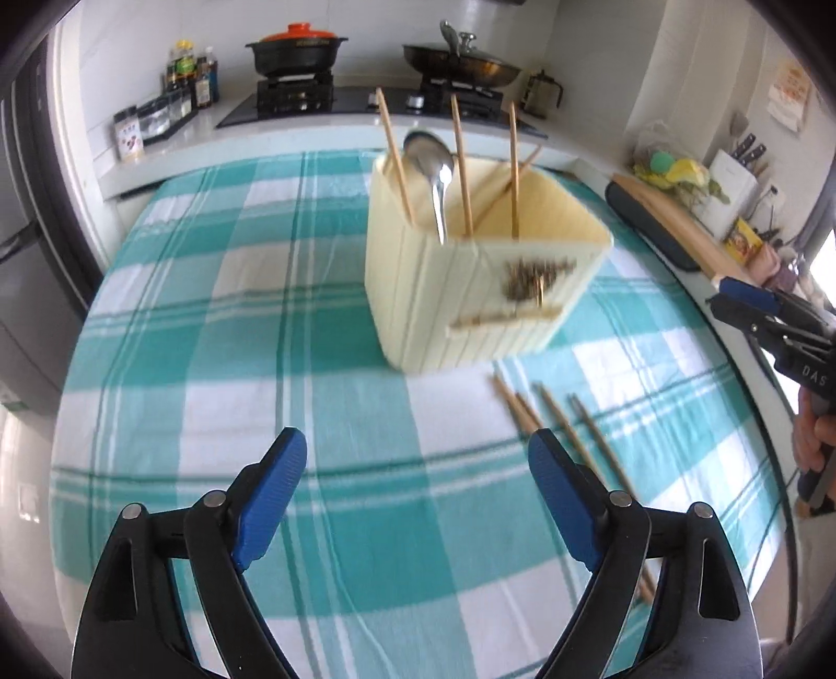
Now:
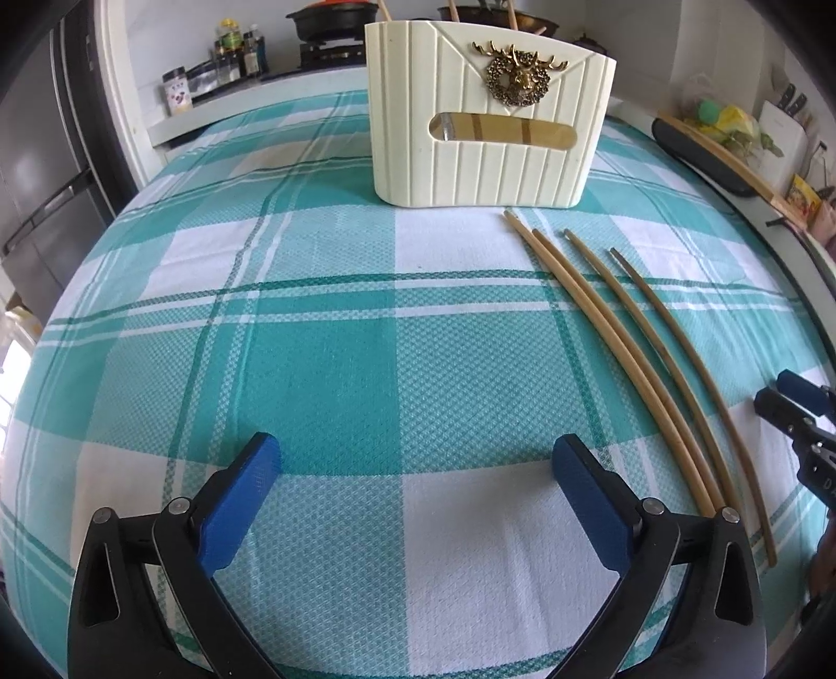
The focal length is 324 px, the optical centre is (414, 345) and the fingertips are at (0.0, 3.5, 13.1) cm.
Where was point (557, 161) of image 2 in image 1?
[541, 328]
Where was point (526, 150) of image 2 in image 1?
[520, 326]
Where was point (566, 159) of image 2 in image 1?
[549, 324]
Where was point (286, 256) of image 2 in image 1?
[326, 437]
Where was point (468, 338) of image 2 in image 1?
[481, 505]
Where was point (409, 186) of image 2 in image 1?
[421, 362]
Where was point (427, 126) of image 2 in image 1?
[447, 324]
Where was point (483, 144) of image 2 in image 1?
[487, 329]
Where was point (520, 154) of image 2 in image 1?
[514, 329]
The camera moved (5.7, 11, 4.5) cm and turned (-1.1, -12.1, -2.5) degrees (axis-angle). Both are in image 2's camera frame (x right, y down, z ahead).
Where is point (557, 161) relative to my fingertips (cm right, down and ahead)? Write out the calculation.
In image 1: (541, 328)
Lens distortion: too large to triangulate
Depth ≈ 17.4 cm
Right of the camera ≈ 9.5 cm
Down from the camera ≈ -12.2 cm
From the fingertips = (right, down, depth) - fingertips = (9.5, -12.2, 17.4) - (0.0, 3.5, 13.1) = (9.5, -15.7, 4.3) cm
Would the fingertips close on that exact spot? no
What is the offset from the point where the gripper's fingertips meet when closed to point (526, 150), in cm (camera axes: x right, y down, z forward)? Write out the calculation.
In image 1: (520, 326)
Lens distortion: too large to triangulate
Depth ≈ 16.8 cm
Right of the camera ≈ 7.0 cm
Down from the camera ≈ -12.4 cm
From the fingertips = (right, down, depth) - fingertips = (7.0, -12.4, 16.8) - (0.0, 3.5, 13.1) = (7.0, -15.9, 3.7) cm
Would the fingertips close on that exact spot? no
